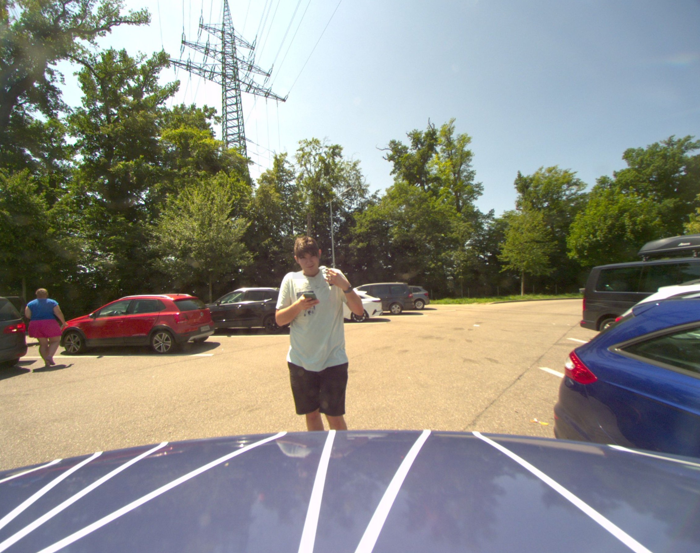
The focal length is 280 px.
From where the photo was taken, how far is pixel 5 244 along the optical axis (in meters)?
10.3

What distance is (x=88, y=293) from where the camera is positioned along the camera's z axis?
57.9ft

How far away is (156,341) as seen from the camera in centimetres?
645

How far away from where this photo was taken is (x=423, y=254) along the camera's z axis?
94.2ft

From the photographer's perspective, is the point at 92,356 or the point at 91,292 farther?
the point at 91,292

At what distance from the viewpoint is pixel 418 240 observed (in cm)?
2795

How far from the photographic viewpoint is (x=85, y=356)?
6971 millimetres

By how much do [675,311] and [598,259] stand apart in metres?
29.5

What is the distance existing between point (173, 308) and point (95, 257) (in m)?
20.4

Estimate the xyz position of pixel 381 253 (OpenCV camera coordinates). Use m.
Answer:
(3.05, -2.23, 27.81)

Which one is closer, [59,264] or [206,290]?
[59,264]

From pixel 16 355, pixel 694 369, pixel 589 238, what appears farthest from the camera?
pixel 589 238

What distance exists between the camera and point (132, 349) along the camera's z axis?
6.47 meters

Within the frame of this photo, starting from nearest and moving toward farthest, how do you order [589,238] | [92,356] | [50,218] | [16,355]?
[16,355], [92,356], [50,218], [589,238]

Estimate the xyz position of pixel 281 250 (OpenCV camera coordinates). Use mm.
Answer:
(-5878, -2161, 23684)

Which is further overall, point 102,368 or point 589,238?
point 589,238

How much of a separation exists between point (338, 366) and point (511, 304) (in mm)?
22246

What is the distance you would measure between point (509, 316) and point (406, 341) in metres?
8.40

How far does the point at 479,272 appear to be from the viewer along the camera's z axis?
37299mm

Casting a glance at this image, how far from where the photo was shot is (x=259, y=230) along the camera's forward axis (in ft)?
82.2

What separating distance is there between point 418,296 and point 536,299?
1252 centimetres

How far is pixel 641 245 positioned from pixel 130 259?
4278 centimetres

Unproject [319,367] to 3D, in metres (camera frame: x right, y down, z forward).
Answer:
(-0.22, 0.65, 1.95)
